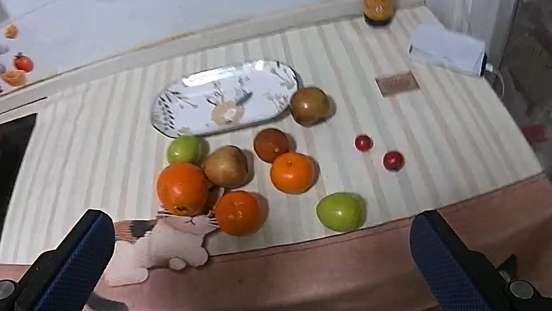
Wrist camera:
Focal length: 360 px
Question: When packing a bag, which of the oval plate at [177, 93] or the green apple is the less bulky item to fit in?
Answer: The green apple

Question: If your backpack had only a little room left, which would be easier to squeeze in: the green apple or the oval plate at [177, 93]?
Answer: The green apple

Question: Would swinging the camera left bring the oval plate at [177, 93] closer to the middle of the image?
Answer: Yes

